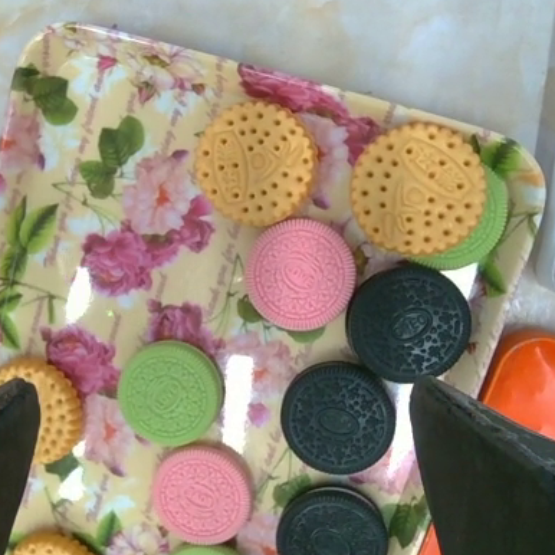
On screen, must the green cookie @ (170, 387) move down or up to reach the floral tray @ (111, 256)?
up
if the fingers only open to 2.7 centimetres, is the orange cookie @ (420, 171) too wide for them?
yes
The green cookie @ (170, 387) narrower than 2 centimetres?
no
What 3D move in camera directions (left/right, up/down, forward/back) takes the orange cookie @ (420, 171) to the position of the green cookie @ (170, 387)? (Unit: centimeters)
left 9.4 centimetres / down 8.3 centimetres / forward 3.9 centimetres
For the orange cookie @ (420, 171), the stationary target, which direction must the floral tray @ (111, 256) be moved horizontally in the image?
right
